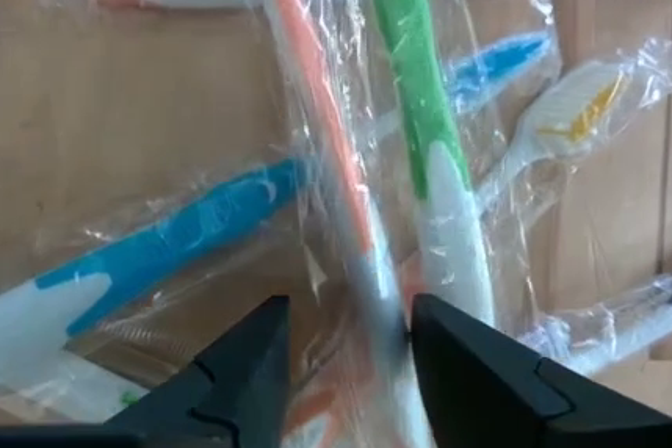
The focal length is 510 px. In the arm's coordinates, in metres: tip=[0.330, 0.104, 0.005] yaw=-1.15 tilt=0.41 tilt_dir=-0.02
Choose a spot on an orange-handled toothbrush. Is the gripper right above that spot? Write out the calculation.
Orange-handled toothbrush: pixel (378, 276)
Where the gripper would land: (363, 319)
Error right in the image ≈ 0.003 m
Error up in the image ≈ 0.009 m
Image right, in the arm's axes = (cos(yaw), sin(yaw)) = (cos(-1.15), sin(-1.15)) = (0.408, -0.913)
Image up, in the arm's axes = (-sin(yaw), cos(yaw)) = (0.913, 0.408)
Move = error right * image right + error up * image up = 0.003 * (0.408, -0.913) + 0.009 * (0.913, 0.408) = (0.009, 0.001) m
Goal = tip + move = (0.330, 0.104) + (0.009, 0.001) = (0.339, 0.105) m
Distance to move = sqrt(0.009^2 + 0.001^2) = 0.009 m
Lined up (within 0.02 m)? 0.009 < 0.02, so yes
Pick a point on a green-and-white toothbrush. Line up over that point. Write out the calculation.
Green-and-white toothbrush: pixel (426, 144)
Where the gripper would land: (363, 319)
Error right in the image ≈ 0.015 m
Error up in the image ≈ 0.037 m
Image right, in the arm's axes = (cos(yaw), sin(yaw)) = (cos(-1.15), sin(-1.15)) = (0.408, -0.913)
Image up, in the arm's axes = (-sin(yaw), cos(yaw)) = (0.913, 0.408)
Move = error right * image right + error up * image up = 0.015 * (0.408, -0.913) + 0.037 * (0.913, 0.408) = (0.040, 0.001) m
Goal = tip + move = (0.330, 0.104) + (0.040, 0.001) = (0.370, 0.105) m
Distance to move = sqrt(0.040^2 + 0.001^2) = 0.040 m
Lined up to begin with (within 0.02 m)? 0.040 >= 0.02, so no
